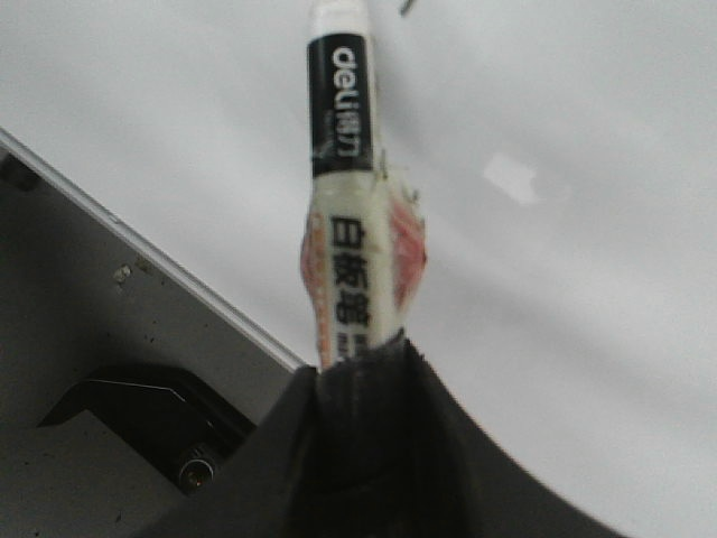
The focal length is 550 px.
can see the marker: Yes.
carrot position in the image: Not in view.
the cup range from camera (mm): Can't see any cup.
